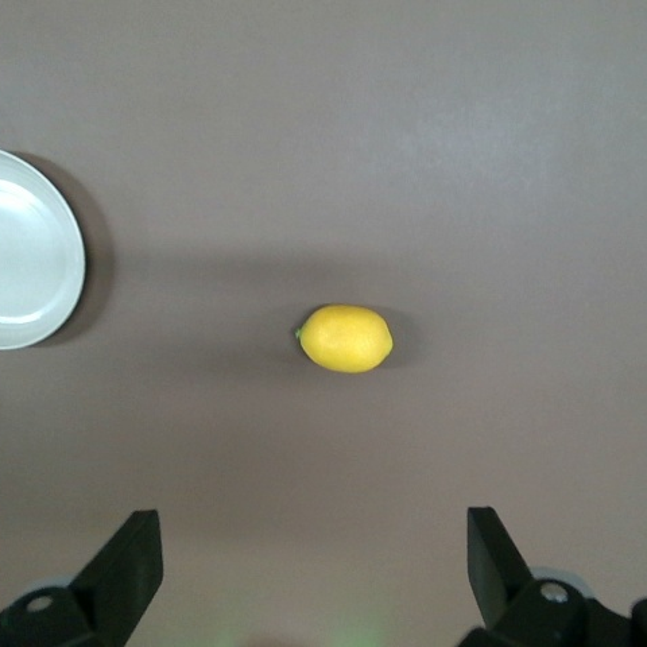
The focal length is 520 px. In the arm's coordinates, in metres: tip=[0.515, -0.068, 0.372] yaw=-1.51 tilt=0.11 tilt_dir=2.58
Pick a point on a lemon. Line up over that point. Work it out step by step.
Lemon: at (344, 337)
Where the gripper would land: (357, 318)
Error right in the picture ≈ -0.011 m
Error up in the picture ≈ -0.016 m
Picture right, in the arm's axes = (cos(yaw), sin(yaw)) = (cos(-1.51), sin(-1.51)) = (0.061, -0.998)
Picture up, in the arm's axes = (-sin(yaw), cos(yaw)) = (0.998, 0.061)
Move = error right · picture right + error up · picture up = -0.011 · (0.061, -0.998) + (-0.016) · (0.998, 0.061) = (-0.017, 0.010) m
New position = tip + move = (0.515, -0.068) + (-0.017, 0.010) = (0.498, -0.058) m
Distance to move = √((-0.017)² + 0.010²) = 0.01972 m
Lined up before moving (within 0.02 m)? 0.01972 < 0.02, so yes
